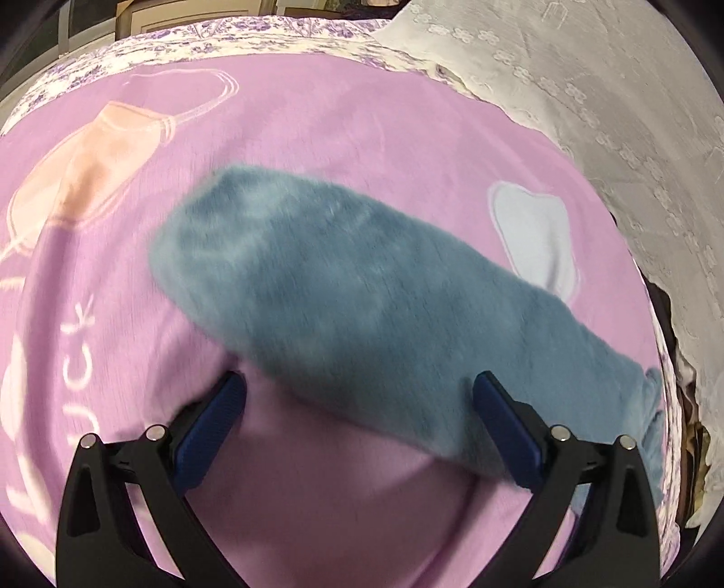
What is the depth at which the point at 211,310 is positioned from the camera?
0.316 feet

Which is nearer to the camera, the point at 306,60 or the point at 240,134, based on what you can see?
the point at 240,134

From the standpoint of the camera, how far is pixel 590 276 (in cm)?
22.4

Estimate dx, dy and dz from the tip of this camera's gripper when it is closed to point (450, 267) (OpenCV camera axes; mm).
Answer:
(47, -49, 6)

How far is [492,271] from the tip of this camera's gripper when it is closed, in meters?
0.09

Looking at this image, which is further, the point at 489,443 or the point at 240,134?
the point at 240,134

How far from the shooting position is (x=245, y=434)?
0.294ft

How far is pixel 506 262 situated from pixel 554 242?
3.04 inches

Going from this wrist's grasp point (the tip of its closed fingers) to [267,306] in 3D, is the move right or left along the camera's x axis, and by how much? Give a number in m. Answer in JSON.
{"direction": "left", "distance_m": 0.035}

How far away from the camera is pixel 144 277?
97 millimetres

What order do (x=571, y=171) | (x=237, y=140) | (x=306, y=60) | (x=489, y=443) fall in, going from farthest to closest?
(x=571, y=171) → (x=306, y=60) → (x=237, y=140) → (x=489, y=443)

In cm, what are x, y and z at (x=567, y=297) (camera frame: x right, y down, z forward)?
(17.4, 0.1, 18.4)

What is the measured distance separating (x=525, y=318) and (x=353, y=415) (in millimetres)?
110

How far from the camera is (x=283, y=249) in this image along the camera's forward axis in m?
0.11

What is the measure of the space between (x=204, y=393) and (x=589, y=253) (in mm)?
377

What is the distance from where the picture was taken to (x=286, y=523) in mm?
78

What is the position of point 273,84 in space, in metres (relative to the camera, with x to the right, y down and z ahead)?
(-0.078, -0.195, 0.191)

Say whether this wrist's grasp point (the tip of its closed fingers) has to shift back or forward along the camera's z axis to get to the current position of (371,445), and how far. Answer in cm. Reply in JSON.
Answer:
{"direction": "back", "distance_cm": 2.8}

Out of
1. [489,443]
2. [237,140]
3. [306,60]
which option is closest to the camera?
[489,443]

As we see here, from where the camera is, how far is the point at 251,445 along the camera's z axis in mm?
88

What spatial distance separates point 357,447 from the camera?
100mm

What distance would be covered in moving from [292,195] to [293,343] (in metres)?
0.07

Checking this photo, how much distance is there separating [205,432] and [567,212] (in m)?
0.40

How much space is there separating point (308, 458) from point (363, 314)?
0.06 metres

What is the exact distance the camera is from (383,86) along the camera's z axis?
25.3 cm

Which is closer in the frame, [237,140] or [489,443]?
[489,443]

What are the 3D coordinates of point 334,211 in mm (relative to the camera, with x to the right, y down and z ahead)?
(-12, -40, 127)
